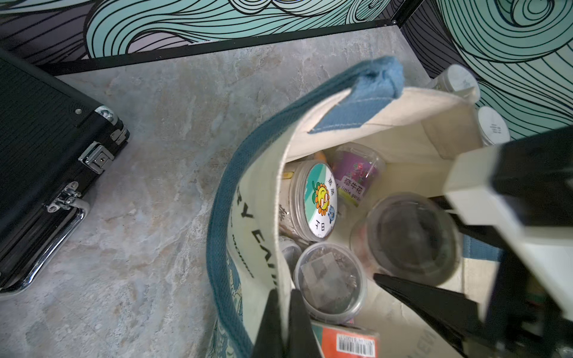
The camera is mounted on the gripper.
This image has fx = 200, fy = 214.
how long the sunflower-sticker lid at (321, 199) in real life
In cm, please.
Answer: 7.7 cm
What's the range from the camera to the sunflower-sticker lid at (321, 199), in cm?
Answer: 22.4 cm
